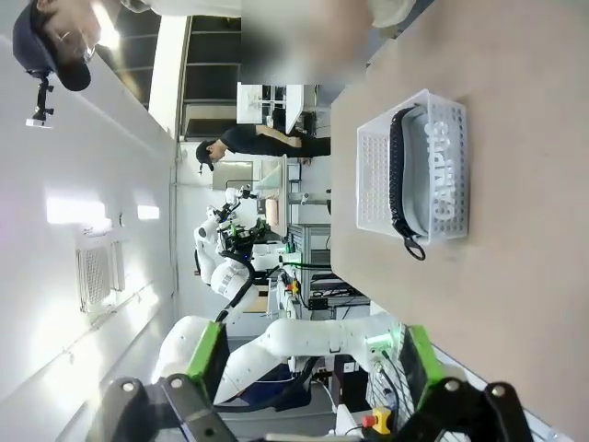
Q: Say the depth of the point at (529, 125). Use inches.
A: 11.8 in
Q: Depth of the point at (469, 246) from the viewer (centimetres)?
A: 43.0 cm
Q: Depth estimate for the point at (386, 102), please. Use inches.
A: 26.7 in
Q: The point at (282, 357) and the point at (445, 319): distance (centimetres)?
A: 53.5 cm
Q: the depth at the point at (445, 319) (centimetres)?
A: 48.6 cm
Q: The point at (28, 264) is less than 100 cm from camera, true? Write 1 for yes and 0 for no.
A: 0
